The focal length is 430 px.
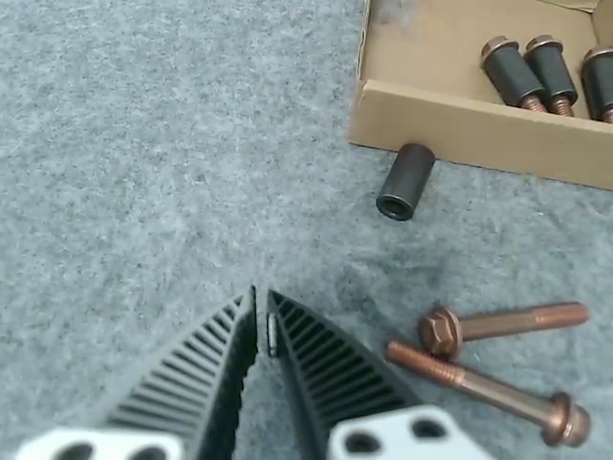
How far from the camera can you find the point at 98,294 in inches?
6.76

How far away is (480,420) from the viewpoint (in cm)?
16.3

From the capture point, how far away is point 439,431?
0.247 ft

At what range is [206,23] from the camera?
24.1 centimetres

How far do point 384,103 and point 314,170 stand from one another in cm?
4.4

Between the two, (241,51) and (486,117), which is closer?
(486,117)

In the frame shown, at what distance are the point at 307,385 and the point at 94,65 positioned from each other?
0.206 m

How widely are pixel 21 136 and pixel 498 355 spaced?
232 mm

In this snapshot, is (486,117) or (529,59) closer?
(486,117)

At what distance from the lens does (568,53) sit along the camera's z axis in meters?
0.259

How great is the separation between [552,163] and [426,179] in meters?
0.064

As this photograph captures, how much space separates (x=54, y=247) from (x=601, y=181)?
10.01 inches

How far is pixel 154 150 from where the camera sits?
204 mm

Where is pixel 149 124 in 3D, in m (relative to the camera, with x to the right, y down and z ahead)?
(-0.076, -0.053, 0.210)

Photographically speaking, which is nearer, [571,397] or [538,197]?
[571,397]

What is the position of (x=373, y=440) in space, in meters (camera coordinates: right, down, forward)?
(0.012, 0.035, 0.074)

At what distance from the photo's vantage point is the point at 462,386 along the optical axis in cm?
16.1

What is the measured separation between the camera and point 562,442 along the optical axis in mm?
157

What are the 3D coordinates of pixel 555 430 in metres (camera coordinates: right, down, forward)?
(0.090, 0.071, 0.156)

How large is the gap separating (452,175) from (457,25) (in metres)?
0.112

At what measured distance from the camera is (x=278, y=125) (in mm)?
216
